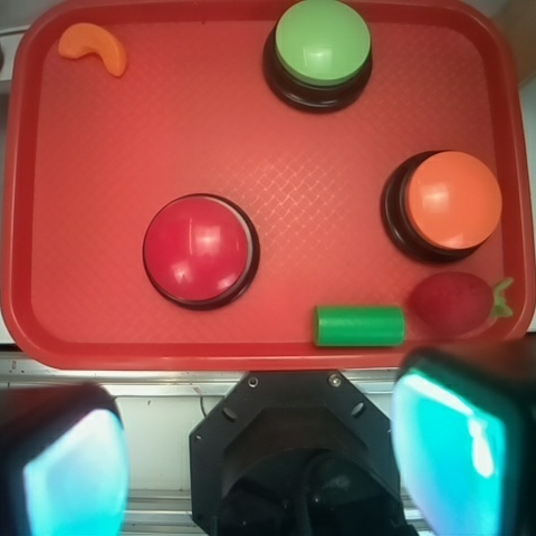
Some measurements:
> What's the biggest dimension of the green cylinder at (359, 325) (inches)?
2.6 in.
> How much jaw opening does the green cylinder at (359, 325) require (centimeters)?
3.0 cm.
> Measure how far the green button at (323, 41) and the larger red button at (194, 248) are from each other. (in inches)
6.9 in.
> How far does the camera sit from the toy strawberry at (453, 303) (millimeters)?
259 mm.
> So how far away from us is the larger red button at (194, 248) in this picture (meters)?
0.247 m.
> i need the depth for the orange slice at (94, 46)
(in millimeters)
279 mm.
